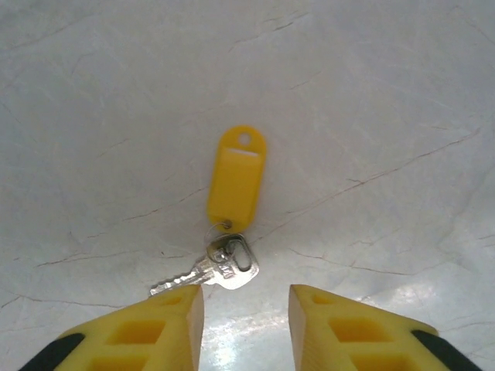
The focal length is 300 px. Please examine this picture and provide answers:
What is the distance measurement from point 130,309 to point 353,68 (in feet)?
0.435

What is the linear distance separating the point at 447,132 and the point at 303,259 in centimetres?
9.0

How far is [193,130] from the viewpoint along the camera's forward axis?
138mm

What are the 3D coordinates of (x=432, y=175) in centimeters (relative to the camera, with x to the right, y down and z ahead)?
(9.0, -0.5, 14.3)

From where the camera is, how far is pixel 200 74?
0.137 meters

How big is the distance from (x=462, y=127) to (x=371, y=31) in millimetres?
62

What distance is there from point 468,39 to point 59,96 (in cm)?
18.9

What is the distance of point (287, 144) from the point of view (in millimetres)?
140

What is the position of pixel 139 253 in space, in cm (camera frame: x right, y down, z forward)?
(-4.8, 3.1, 14.0)

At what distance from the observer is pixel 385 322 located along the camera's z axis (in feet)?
0.218

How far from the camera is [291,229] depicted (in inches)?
5.57

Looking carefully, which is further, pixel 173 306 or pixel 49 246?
pixel 49 246

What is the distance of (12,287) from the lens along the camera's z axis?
139 millimetres

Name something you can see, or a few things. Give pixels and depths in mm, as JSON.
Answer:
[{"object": "key", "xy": [233, 186], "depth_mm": 136}]

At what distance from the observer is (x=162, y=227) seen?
140 mm

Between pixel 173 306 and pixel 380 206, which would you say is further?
pixel 380 206

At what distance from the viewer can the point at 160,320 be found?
0.230 feet
